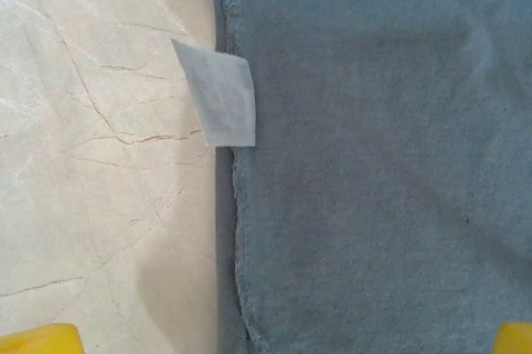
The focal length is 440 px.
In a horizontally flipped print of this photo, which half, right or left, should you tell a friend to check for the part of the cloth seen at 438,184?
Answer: left
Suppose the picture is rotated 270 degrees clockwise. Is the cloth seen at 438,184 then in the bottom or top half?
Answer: top
